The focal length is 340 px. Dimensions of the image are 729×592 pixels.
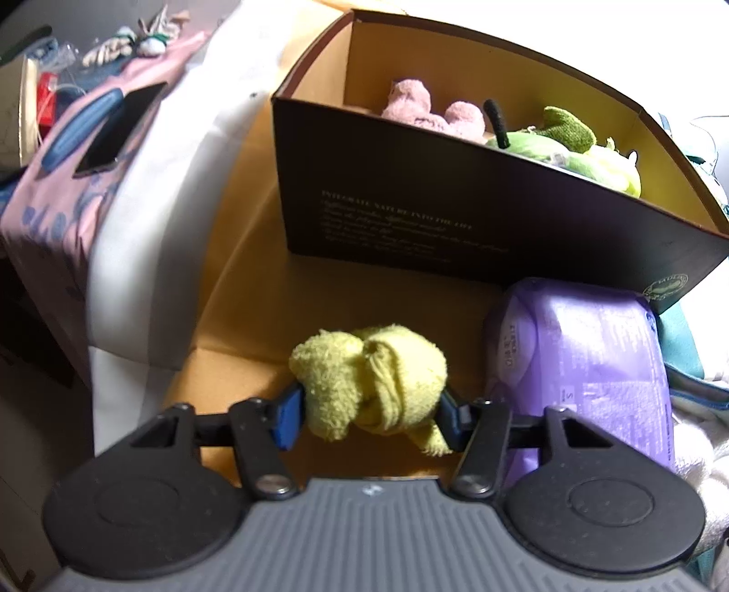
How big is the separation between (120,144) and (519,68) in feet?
1.405

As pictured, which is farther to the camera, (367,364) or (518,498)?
(367,364)

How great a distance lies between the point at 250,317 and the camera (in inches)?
7.33

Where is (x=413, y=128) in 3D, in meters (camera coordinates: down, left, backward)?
(-0.065, -0.014, -0.115)

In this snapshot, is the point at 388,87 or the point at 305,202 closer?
the point at 305,202

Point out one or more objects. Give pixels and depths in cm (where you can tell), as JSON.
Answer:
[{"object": "green plush", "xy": [565, 141]}, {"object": "phone", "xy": [122, 127], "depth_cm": 28.1}, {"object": "knotted yellow towel", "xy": [369, 387], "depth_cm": 11.8}, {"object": "dark cardboard box", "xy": [410, 218], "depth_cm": 16.4}, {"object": "pink plush", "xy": [424, 114], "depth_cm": 24.5}, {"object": "purple plastic pack", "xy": [587, 359], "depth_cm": 13.0}]

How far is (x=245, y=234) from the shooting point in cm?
21.3

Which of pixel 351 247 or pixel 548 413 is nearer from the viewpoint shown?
pixel 548 413

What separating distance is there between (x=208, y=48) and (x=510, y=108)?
0.353m

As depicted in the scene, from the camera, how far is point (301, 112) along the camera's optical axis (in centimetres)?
12.0

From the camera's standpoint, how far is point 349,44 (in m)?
0.245

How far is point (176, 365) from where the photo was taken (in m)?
0.214

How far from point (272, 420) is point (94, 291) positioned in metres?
0.211

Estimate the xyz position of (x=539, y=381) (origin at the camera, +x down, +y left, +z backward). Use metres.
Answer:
(0.034, -0.070, -0.131)

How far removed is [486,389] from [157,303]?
0.755 feet

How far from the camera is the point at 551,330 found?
0.139 m

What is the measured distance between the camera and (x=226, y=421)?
88mm

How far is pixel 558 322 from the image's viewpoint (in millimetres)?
140
